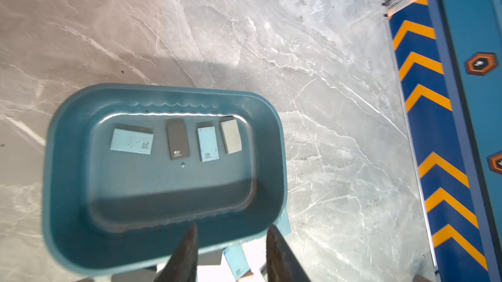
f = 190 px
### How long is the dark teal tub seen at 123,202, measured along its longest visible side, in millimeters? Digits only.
245

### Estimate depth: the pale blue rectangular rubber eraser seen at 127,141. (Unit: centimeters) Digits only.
23.5

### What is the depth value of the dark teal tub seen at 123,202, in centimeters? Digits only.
23.4

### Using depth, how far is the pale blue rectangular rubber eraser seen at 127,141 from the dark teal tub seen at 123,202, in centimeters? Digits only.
6.8

